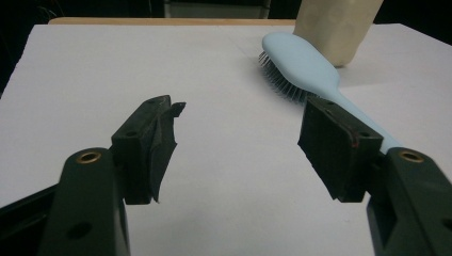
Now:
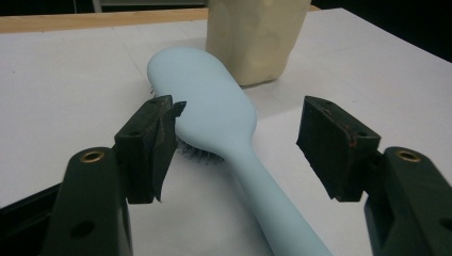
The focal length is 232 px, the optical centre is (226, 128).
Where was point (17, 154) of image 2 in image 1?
[184, 85]
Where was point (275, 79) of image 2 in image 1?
[344, 66]
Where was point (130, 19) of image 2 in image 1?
[224, 23]
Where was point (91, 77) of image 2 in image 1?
[212, 52]
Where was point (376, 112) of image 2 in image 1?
[434, 96]
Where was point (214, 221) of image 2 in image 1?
hidden
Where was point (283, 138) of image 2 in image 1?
[354, 100]
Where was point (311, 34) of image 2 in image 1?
[372, 41]
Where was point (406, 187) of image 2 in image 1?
on the gripper
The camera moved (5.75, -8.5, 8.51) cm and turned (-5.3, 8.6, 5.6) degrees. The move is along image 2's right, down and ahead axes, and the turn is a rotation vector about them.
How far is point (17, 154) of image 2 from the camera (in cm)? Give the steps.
In image 1: (184, 85)
Lens distortion: small
With the camera's turn undone = (184, 85) rotated by (5.3, -8.6, -5.6) degrees = (140, 66)
Disparity in x = 140 − 17 = 123 px
Pixels from centre = 140 − 226 = -86 px
Depth = (focal length × move right − pixels from centre × move ahead) ÷ disparity = (232 × 5.75 − (-86) × 8.51) ÷ 123 = (1334 − (-731.86)) ÷ 123 = 2065.86 ÷ 123 = 16.8 cm
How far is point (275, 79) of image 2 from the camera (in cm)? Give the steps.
In image 1: (344, 66)
Lens distortion: small
With the camera's turn undone = (344, 66) rotated by (5.3, -8.6, -5.6) degrees = (299, 38)
Disparity in y = 38 − 79 = -41 px
Pixels from centre = 38 − 128 = -90 px
Depth = (focal length × move down − pixels from centre × move ahead) ÷ disparity = (232 × (-8.5) − (-90) × 8.51) ÷ (-41) = (-1972 − (-765.9)) ÷ (-41) = -1206.1 ÷ (-41) = 29.4 cm
